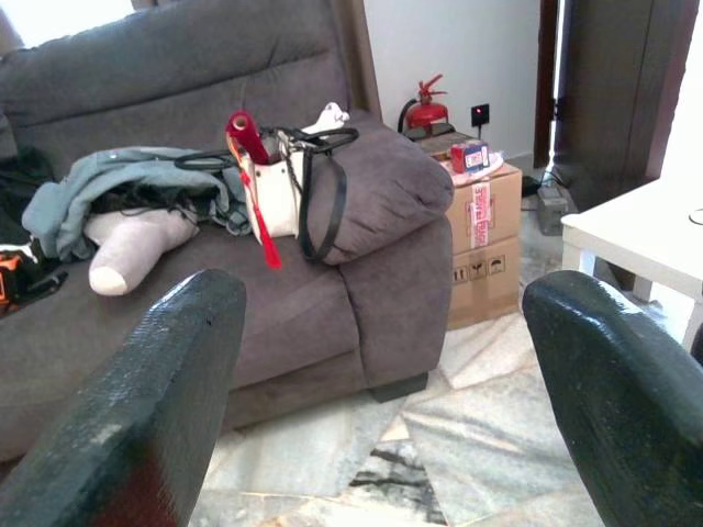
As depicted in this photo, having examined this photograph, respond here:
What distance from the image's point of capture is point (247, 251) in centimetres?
88.4

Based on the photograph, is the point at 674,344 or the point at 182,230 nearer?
the point at 674,344

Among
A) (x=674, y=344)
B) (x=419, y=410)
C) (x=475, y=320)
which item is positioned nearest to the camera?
(x=674, y=344)

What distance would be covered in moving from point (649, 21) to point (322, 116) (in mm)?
776

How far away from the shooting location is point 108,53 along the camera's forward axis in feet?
3.48

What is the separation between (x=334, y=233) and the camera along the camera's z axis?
2.544 feet

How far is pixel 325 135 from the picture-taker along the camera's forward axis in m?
1.02

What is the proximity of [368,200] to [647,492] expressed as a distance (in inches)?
28.38

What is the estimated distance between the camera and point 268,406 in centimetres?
94.4

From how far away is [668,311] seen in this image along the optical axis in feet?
3.75

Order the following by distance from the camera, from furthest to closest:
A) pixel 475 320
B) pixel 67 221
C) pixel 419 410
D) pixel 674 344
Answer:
pixel 475 320
pixel 419 410
pixel 67 221
pixel 674 344

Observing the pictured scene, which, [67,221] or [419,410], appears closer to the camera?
[67,221]

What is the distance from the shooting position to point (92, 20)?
1.27m

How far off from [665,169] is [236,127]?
38.46 inches

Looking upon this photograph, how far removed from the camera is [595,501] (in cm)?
7.5

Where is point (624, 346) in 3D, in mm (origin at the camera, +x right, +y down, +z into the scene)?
(41, 13, 67)

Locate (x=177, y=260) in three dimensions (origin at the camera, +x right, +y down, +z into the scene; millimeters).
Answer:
(-350, -1, 880)

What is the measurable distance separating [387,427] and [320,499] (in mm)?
206

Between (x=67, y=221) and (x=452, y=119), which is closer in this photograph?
(x=67, y=221)

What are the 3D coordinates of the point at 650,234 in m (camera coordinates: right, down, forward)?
(0.576, -0.052, 0.860)

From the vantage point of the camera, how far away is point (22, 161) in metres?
1.05

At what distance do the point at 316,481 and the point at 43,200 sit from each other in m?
0.79

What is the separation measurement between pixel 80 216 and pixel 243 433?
59.1 cm
